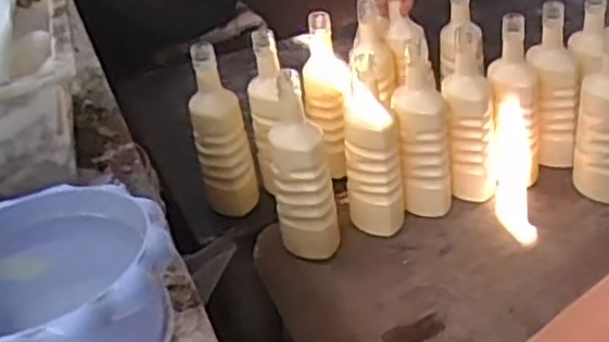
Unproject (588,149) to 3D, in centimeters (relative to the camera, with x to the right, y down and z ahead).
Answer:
(40.7, -3.0, 104.6)

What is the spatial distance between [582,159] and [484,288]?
0.871 feet

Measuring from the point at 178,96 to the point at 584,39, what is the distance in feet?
2.79

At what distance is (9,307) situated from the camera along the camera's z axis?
1.831 feet

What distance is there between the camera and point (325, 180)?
38.94 inches

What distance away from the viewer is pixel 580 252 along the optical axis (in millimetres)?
993

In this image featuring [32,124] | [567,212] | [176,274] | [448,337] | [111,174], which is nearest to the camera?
[176,274]

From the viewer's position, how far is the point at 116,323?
45.8 centimetres

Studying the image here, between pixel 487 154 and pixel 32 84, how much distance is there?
64.4 cm

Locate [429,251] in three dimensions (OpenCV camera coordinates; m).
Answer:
(0.174, 0.111, 1.048)

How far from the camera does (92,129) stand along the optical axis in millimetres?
872

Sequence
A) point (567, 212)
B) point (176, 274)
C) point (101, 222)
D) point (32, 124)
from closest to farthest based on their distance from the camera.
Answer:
point (101, 222), point (176, 274), point (32, 124), point (567, 212)

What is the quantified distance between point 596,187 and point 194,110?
586 mm

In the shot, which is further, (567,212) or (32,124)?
(567,212)

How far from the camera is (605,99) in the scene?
0.99 m

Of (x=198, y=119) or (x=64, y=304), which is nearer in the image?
(x=64, y=304)

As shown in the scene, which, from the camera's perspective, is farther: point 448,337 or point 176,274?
point 448,337

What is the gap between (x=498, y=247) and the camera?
3.334 feet

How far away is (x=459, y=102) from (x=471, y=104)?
1.8 cm

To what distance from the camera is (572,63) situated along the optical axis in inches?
43.41

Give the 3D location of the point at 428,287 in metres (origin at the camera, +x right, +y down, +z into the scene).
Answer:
(0.162, 0.151, 0.989)

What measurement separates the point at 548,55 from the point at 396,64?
0.785ft

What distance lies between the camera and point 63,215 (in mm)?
557
